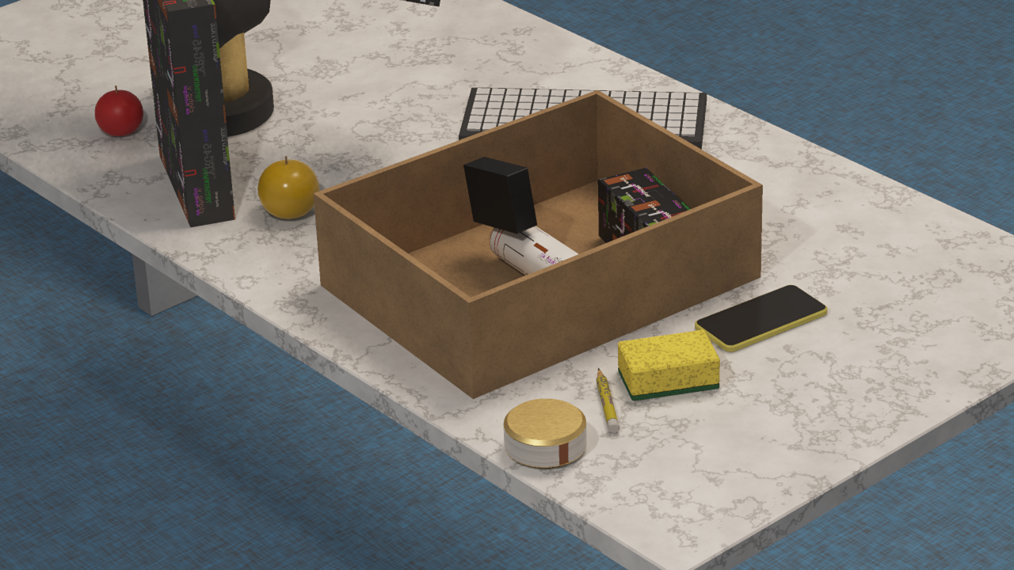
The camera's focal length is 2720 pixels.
does the marker near (607, 402) sit further than 7 meters away from the lens
(Y/N) -> N.
i need the depth for the phone near (761, 317)
Measure in m. -> Roughly 2.99 meters.
What is the distance between the camera and the sponge near (669, 365)? Measure in m. -> Roughly 2.86 meters.
